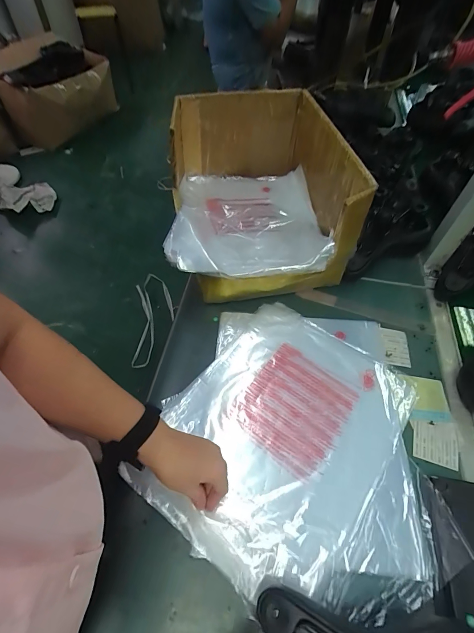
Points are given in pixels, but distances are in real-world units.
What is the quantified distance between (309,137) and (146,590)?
2.746ft

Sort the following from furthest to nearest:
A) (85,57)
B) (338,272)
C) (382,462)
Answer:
(85,57) > (338,272) > (382,462)

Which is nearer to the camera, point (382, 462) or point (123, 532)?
point (123, 532)

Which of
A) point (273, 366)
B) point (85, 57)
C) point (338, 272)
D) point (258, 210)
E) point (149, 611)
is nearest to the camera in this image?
point (149, 611)

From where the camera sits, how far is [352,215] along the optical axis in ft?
1.708

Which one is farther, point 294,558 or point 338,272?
point 338,272

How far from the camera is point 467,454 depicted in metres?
0.494

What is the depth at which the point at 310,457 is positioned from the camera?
48.6cm

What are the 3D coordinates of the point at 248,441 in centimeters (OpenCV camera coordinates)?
(1.8, 19.4, 50.0)

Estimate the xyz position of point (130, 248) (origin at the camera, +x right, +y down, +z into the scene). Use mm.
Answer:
(-542, -345, 1634)

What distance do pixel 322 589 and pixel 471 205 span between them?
2.228 ft

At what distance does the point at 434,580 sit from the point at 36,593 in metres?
0.461

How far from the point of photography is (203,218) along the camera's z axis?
2.080ft

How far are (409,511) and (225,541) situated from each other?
0.258 m

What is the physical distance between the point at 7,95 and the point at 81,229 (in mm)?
933

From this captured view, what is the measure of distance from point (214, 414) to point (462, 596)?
37.7cm

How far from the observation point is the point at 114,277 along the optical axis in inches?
61.30

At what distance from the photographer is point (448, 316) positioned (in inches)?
25.32

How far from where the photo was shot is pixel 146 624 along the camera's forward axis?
0.379 metres

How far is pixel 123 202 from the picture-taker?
1852mm

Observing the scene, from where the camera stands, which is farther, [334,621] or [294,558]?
[294,558]

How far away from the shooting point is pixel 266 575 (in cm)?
39.9

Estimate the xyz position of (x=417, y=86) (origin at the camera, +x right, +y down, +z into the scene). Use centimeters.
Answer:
(70.8, -89.7, 126.1)
